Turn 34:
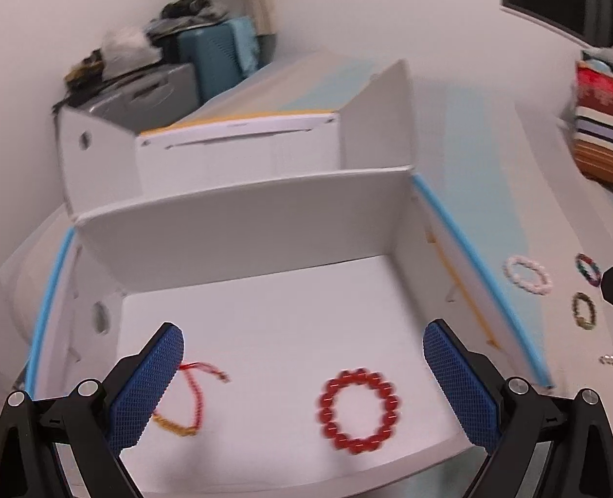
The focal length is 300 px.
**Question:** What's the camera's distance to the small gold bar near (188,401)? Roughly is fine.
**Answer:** 9 inches.

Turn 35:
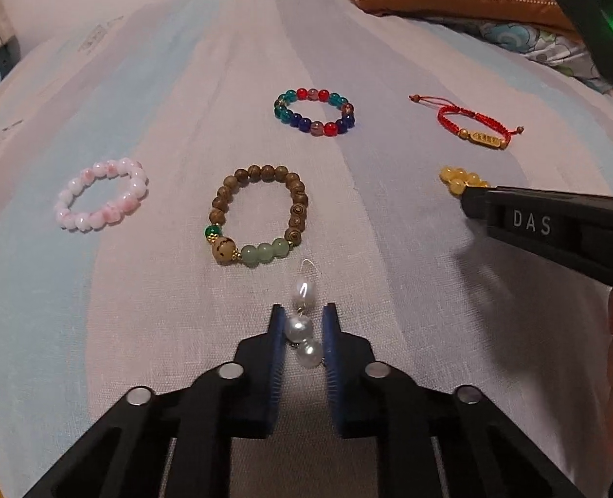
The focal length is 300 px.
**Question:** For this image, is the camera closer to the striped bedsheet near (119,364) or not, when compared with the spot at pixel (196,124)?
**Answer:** Yep.

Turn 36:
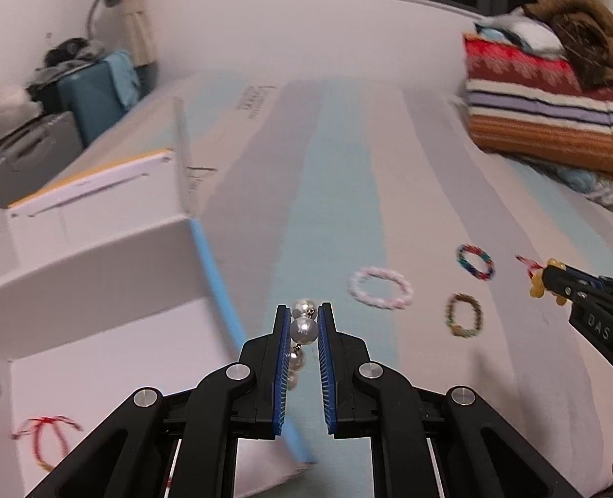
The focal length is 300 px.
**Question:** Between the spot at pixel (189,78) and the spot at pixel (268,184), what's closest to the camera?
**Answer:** The spot at pixel (268,184).

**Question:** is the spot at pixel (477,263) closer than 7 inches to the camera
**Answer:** Nope.

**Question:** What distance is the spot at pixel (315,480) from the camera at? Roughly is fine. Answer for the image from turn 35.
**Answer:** 3 inches.

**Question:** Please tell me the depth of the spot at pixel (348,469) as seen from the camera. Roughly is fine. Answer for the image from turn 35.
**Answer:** 3 inches.

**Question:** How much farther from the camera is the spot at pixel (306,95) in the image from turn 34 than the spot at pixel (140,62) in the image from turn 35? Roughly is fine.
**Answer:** 19 inches.

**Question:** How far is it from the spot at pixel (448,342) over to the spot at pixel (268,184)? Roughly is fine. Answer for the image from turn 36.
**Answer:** 16 inches.

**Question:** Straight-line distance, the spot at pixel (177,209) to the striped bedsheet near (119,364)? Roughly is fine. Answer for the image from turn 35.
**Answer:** 3 inches.

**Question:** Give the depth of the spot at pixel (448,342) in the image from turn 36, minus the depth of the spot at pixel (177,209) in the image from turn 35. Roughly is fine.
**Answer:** 6 inches.

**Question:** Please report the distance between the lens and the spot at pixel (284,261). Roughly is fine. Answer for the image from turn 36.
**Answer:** 16 inches.

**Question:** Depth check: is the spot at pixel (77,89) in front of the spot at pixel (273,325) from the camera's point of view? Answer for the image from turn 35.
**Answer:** Nope.

